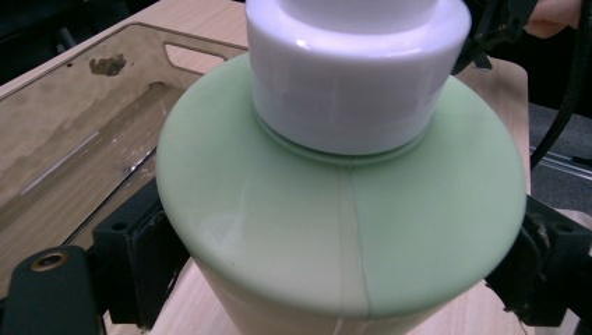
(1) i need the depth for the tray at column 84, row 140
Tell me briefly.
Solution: 313 mm, roughly.
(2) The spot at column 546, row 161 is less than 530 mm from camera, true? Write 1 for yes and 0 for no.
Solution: 0
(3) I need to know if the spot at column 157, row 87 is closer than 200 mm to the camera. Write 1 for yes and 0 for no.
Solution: 0
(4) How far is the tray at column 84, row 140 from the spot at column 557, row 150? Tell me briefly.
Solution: About 1440 mm apart.
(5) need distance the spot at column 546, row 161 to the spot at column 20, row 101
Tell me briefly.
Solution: Straight line: 1427 mm.
